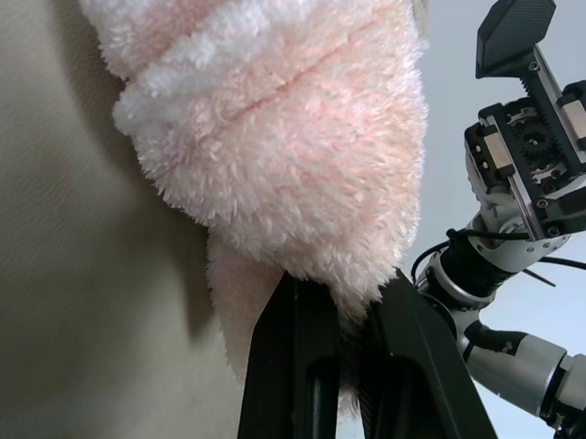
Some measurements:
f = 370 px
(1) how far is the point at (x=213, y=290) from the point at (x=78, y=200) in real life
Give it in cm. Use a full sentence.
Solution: The Euclidean distance from the point at (x=78, y=200) to the point at (x=213, y=290) measures 4.3cm.
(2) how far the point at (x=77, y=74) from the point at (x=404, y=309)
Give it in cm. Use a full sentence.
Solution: The vector from the point at (x=77, y=74) to the point at (x=404, y=309) has a length of 7.3cm.
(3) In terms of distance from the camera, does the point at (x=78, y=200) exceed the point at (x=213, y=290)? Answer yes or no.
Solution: no
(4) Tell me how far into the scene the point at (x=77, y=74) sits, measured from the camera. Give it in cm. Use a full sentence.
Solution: The distance between the lens and the point at (x=77, y=74) is 6.7cm.
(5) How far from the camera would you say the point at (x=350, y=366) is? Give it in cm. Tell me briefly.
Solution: The camera depth at the point at (x=350, y=366) is 7.2cm.
